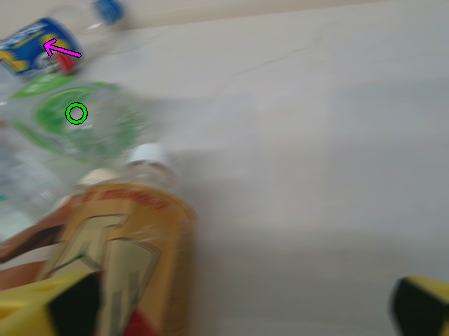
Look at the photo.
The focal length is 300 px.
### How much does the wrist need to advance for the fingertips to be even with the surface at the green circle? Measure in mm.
137 millimetres.

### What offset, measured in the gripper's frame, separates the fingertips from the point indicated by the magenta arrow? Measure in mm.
217 millimetres to the left / 60 millimetres up / 281 millimetres forward.

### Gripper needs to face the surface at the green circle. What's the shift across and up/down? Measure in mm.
119 millimetres to the left / 22 millimetres up.

